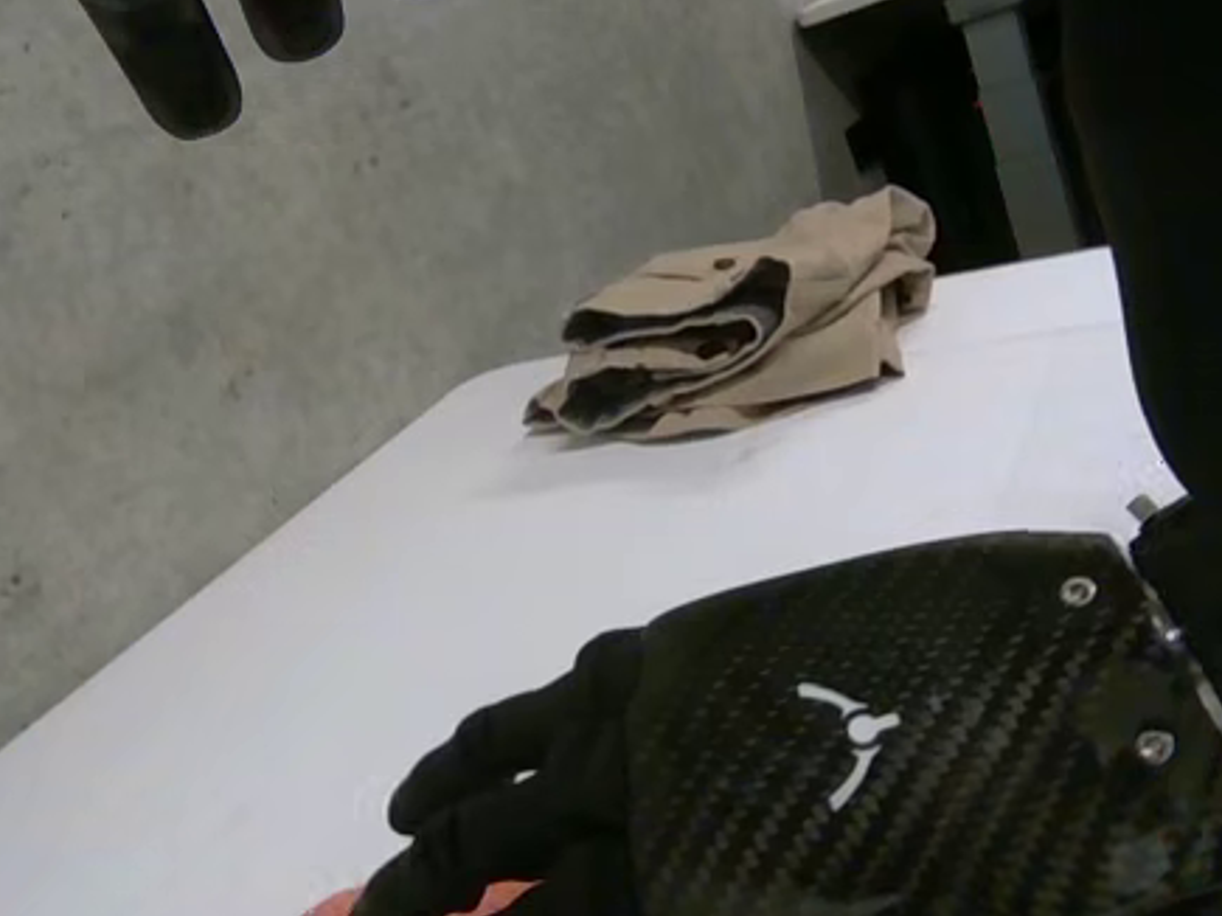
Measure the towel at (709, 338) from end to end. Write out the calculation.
Physical size ≈ 26.9 cm
Edge pixels: (538, 394), (931, 268)
Size in pixels = √((931 − 538)² + (394 − 268)²) = 413 px
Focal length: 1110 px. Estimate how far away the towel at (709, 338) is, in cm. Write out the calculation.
Depth = focal length × physical size ÷ size in pixels = 1110 × 26.9 ÷ 413 = 72.3 cm
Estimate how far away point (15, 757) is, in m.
0.617
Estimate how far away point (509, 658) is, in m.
0.506
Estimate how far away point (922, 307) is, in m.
0.709
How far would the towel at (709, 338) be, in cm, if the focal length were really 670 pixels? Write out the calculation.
Depth = focal length × physical size ÷ size in pixels = 670 × 26.9 ÷ 413 = 43.6 cm
